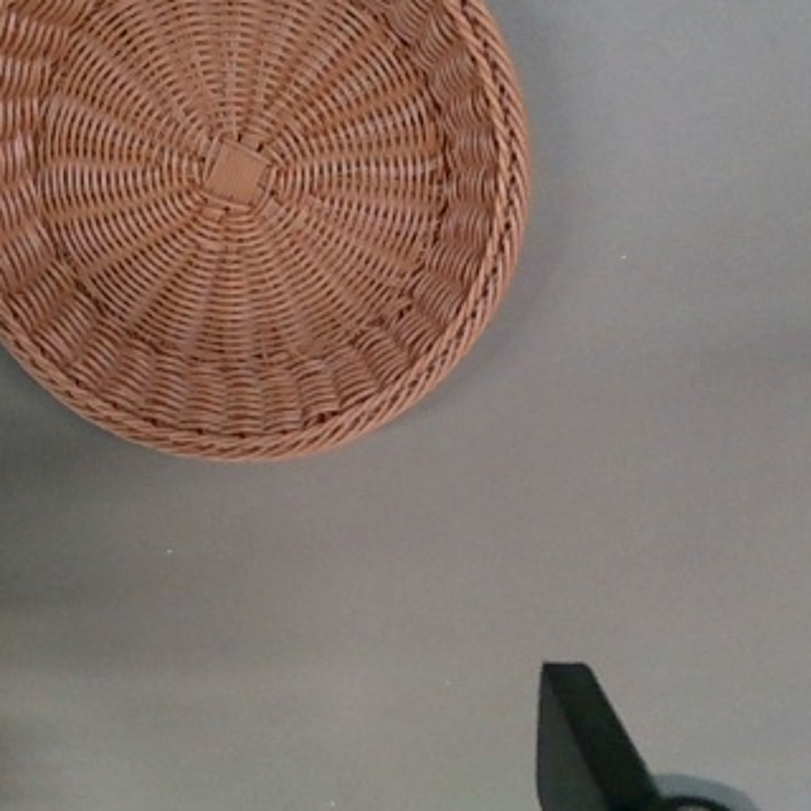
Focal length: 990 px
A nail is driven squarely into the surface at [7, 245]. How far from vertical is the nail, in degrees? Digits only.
51

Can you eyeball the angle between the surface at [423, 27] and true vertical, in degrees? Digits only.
29

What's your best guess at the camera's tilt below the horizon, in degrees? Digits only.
70

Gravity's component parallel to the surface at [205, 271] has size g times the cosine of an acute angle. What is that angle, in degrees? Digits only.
90

